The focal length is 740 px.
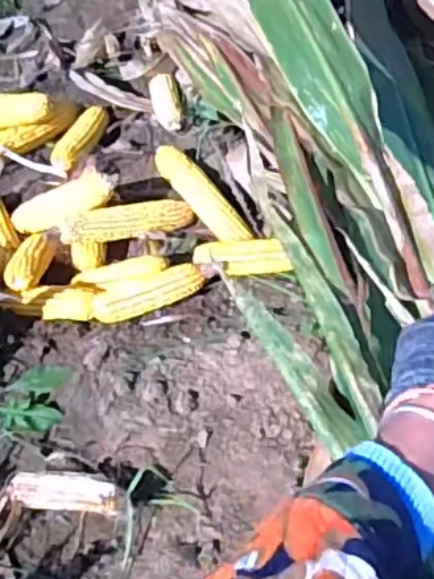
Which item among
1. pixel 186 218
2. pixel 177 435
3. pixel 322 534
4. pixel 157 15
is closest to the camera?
pixel 322 534

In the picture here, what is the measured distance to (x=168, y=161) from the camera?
120.8cm

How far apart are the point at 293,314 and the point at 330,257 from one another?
0.103m

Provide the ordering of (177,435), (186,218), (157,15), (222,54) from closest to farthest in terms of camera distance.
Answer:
(177,435) < (186,218) < (222,54) < (157,15)

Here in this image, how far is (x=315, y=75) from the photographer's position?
2.494ft

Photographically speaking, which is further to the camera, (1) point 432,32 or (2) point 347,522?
(1) point 432,32

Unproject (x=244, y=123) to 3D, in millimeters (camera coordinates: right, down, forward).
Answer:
(48, -281, 1220)

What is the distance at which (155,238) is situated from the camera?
45.55 inches

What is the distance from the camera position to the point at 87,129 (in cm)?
134.7

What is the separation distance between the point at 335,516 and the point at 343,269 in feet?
2.068

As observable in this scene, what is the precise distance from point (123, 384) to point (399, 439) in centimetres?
61.6

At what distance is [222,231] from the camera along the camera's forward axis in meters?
1.173

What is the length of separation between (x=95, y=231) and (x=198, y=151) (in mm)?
248

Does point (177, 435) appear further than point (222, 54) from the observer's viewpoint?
No

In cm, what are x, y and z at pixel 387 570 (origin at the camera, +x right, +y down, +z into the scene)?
(7.7, 12.6, 33.7)

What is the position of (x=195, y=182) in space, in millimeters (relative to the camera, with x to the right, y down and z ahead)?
(-33, -177, 1200)

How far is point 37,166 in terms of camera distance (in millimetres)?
1302

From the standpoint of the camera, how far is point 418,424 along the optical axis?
385 millimetres

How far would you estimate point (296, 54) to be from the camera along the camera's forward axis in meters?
0.780

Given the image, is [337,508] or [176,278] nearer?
[337,508]

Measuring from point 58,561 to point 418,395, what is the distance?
23.63 inches

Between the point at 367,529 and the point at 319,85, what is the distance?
0.529m

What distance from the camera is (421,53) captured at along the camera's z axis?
131.9 cm
